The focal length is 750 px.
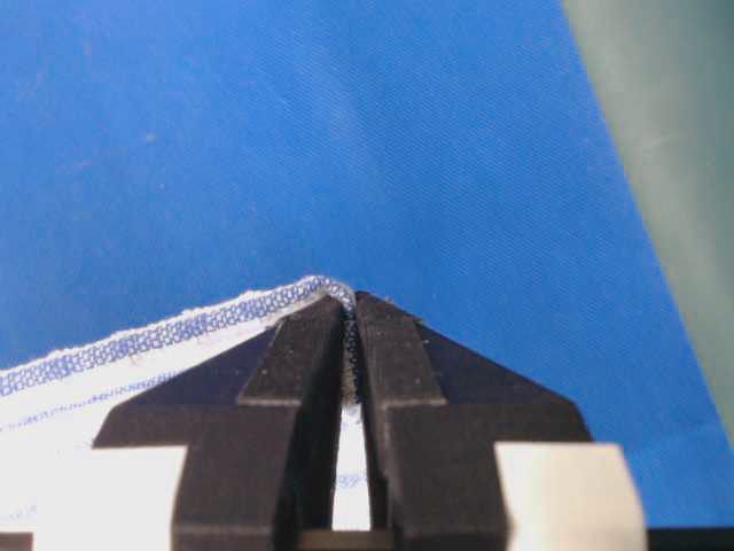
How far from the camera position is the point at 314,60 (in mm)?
283

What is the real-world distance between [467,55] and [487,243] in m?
0.076

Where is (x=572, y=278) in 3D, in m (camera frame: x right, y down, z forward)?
(0.079, -0.003, 0.278)

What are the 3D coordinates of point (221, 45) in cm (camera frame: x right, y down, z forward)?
(-5.3, -9.0, 28.0)

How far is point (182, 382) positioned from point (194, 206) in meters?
0.179

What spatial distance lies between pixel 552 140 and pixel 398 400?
0.721ft

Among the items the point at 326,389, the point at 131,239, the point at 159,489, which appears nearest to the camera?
the point at 159,489

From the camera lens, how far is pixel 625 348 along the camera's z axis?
0.276 meters

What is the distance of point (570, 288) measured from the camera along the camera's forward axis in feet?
0.910

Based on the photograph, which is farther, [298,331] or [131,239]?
[131,239]

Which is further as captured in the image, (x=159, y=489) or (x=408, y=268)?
(x=408, y=268)

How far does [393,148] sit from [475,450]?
0.212m

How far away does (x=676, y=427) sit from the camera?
0.894 ft

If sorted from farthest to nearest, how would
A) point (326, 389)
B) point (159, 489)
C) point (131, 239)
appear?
point (131, 239) → point (326, 389) → point (159, 489)

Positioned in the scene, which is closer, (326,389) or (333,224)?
(326,389)

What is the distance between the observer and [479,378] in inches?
3.82

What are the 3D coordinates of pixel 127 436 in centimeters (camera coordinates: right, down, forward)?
(-2.5, 1.6, 8.1)

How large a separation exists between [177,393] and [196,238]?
0.178 m

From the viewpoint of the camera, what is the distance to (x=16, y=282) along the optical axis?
255 mm

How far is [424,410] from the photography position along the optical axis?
0.087 meters

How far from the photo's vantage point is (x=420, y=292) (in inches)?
10.65

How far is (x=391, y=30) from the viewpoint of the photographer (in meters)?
0.289
